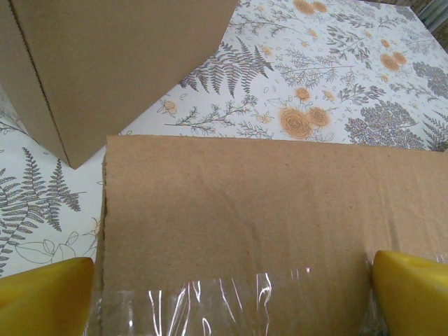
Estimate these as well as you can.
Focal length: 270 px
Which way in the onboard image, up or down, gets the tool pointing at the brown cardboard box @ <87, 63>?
Up.

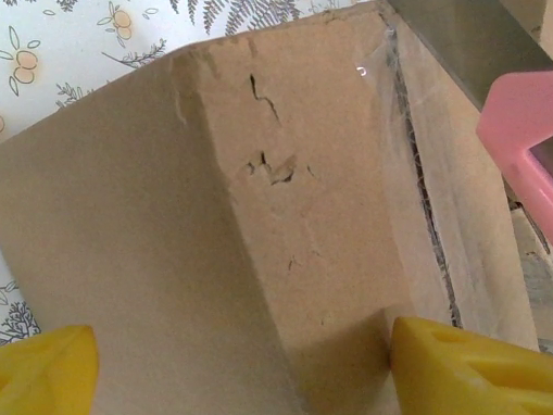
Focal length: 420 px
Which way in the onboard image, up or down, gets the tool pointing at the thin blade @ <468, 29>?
Up.

